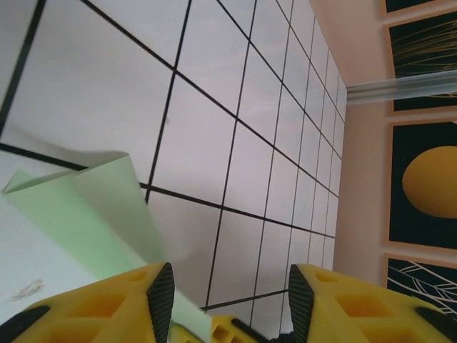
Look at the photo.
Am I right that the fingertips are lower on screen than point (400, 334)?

no

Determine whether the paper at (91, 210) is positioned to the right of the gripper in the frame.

no

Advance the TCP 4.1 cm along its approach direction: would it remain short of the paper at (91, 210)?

yes

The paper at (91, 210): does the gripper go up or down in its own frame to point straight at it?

down

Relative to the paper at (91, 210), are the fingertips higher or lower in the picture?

lower

